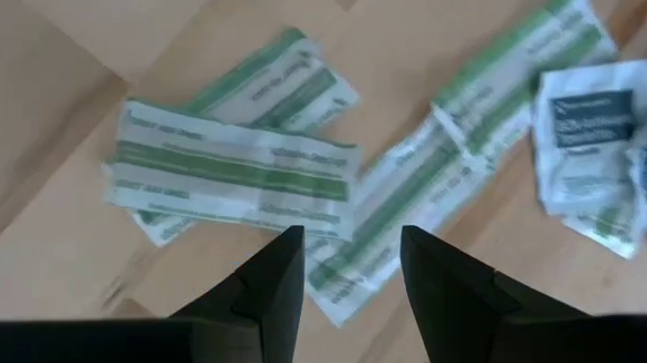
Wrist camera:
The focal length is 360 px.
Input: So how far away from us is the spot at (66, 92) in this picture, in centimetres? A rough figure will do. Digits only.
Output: 12
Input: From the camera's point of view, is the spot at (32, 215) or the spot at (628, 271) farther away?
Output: spot at (628, 271)
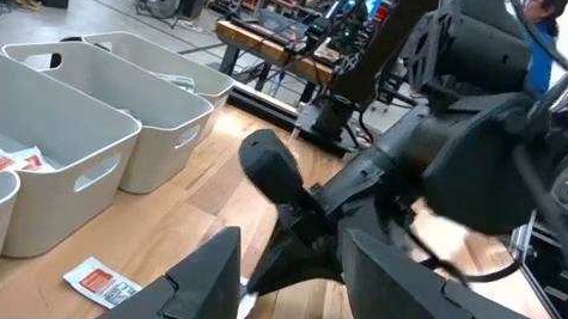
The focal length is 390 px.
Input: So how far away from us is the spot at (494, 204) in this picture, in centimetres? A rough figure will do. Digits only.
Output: 22
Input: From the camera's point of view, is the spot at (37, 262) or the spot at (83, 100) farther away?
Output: spot at (83, 100)
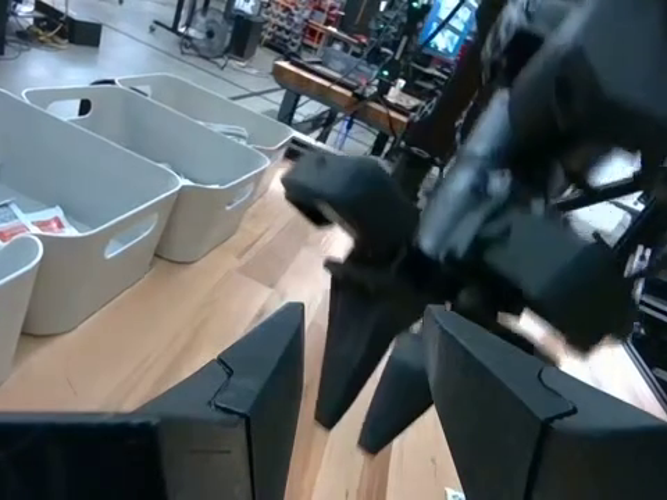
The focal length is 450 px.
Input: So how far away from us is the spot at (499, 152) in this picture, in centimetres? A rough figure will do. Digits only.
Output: 22
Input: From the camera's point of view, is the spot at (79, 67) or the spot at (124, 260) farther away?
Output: spot at (79, 67)
